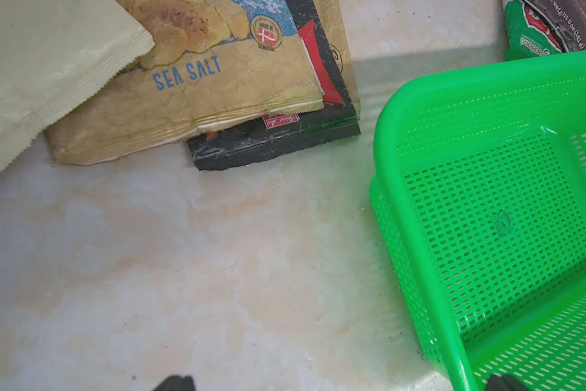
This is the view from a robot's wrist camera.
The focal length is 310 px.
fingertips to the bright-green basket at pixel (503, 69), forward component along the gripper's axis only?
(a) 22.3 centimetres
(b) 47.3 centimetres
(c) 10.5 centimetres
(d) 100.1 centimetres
a

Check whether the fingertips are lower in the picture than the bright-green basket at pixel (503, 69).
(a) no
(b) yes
b

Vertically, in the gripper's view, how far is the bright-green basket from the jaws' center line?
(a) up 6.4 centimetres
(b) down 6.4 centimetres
a

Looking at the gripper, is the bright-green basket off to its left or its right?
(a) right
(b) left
a

